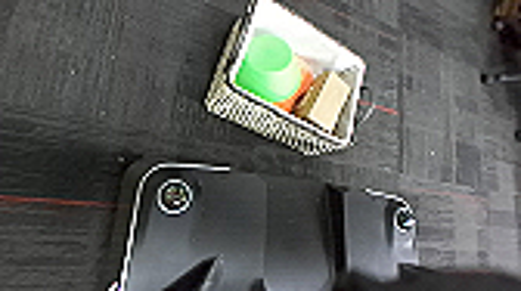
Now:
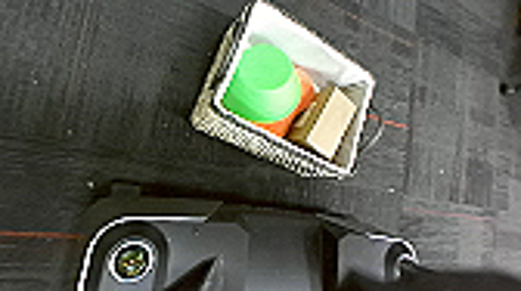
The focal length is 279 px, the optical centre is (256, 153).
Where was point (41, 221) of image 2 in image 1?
[80, 191]
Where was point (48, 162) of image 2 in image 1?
[84, 139]
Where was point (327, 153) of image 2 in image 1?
[327, 126]
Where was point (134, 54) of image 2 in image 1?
[154, 47]
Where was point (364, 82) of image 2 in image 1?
[355, 66]
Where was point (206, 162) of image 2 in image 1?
[219, 142]
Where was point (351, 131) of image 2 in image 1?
[348, 107]
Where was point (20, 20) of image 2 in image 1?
[58, 18]
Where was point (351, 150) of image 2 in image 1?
[349, 123]
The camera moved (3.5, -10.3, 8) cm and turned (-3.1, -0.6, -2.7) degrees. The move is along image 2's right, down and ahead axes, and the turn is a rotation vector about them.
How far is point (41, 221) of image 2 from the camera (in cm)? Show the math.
In image 1: (80, 191)
Lens distortion: small
Corrected for the turn = (80, 191) rotated by (3.1, 0.6, 2.7) degrees = (84, 167)
Shift in y = 167 - 221 = -54 px
Pixels from centre = 167 - 153 = 14 px
Depth = (focal length · move down - pixels from centre · move ahead) / shift = (279 · (-10.3) - 14 · 8) / (-54) = (-2873.7 - 112) / (-54) = -2985.7 / (-54) = 55.3 cm
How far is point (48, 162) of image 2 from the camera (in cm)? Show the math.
In image 1: (84, 139)
Lens distortion: small
Corrected for the turn = (84, 139) rotated by (3.1, 0.6, 2.7) degrees = (88, 116)
Shift in y = 116 - 162 = -46 px
Pixels from centre = 116 - 153 = -37 px
Depth = (focal length · move down - pixels from centre · move ahead) / shift = (279 · (-10.3) - (-37) · 8) / (-46) = (-2873.7 - (-296)) / (-46) = -2577.7 / (-46) = 56.0 cm
